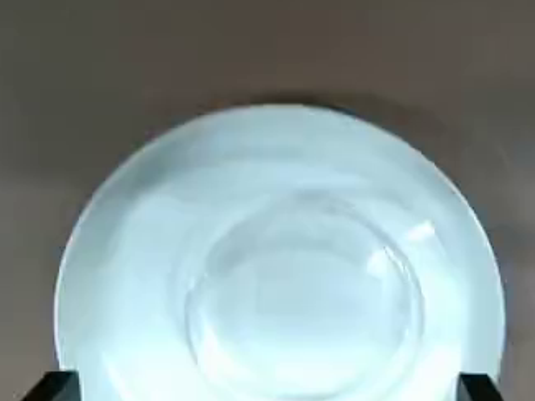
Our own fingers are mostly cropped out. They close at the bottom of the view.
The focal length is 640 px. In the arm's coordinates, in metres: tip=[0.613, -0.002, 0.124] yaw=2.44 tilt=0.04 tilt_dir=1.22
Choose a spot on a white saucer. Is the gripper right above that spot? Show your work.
White saucer: pixel (279, 298)
Going straight down, the gripper lands at: (287, 249)
Error right in the picture ≈ -0.004 m
Error up in the picture ≈ -0.022 m
Picture right, in the arm's axes = (cos(yaw), sin(yaw)) = (cos(2.44), sin(2.44)) = (-0.764, 0.645)
Picture up, in the arm's axes = (-sin(yaw), cos(yaw)) = (-0.645, -0.764)
Move = error right · picture right + error up · picture up = -0.004 · (-0.764, 0.645) + (-0.022) · (-0.645, -0.764) = (0.017, 0.014) m
Target = tip + move = (0.613, -0.002) + (0.017, 0.014) = (0.630, 0.012) m
Distance to move = √(0.017² + 0.014²) = 0.022 m
Lined up (within 0.02 m)? 0.022 ≥ 0.02, so no
